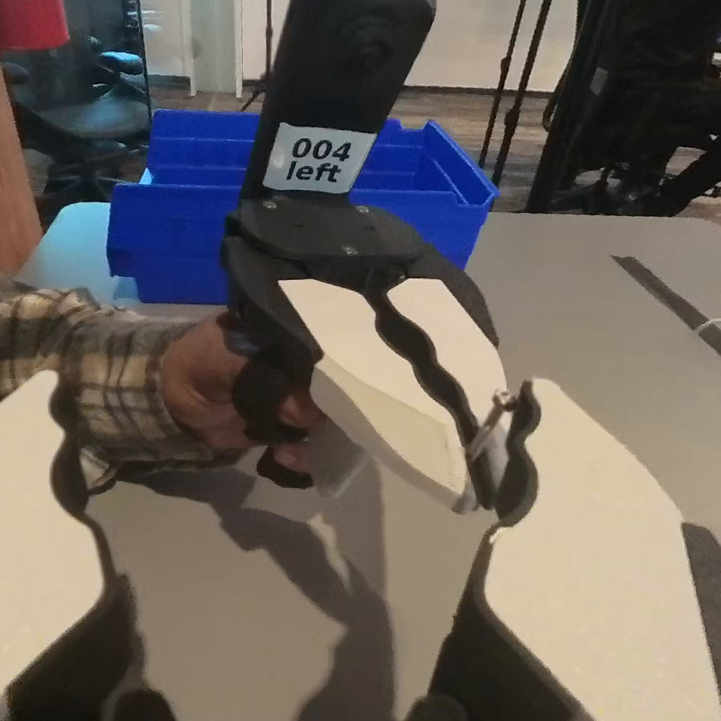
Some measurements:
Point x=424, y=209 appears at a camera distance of 43.7 centimetres.
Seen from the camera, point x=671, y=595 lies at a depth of 7.6 centimetres.
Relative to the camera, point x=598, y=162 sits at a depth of 236.5 centimetres.
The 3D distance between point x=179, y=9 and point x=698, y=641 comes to 495.5 centimetres.
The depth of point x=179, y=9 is 412.3 centimetres.
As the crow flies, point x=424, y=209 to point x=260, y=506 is 25.5 centimetres.
